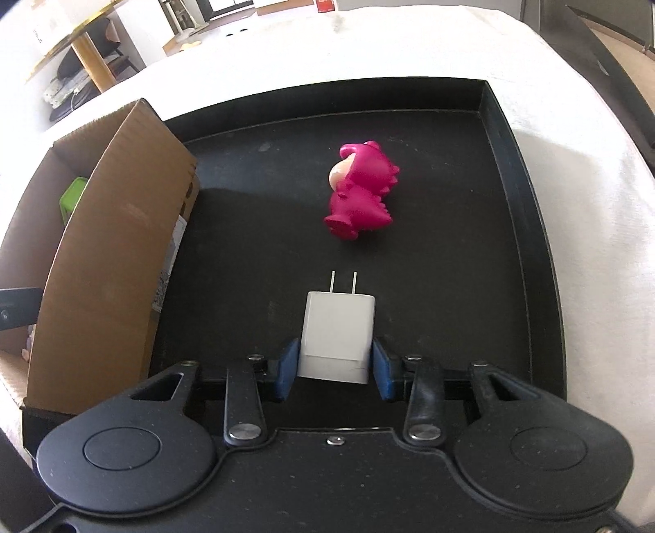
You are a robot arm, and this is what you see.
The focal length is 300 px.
(1) Tell me the distance from the viewpoint to point (586,160). Tell me briefly.
Solution: That's 7.2 in.
(2) Tell me the distance from the viewpoint to point (396,14). Tell me briefly.
Solution: That's 14.8 in.
(3) Tell me the distance from the viewpoint to point (525,58). Tell me briefly.
Solution: That's 10.5 in.
(4) Tell me the distance from the viewpoint to point (265,345). Tell me briefly.
Solution: That's 6.6 in.
(5) Tell me the distance from the viewpoint to point (404,438). Tell me briefly.
Solution: That's 2.2 in.
(6) Tell me the distance from the viewpoint to point (281,336). Tell me briefly.
Solution: That's 6.6 in.
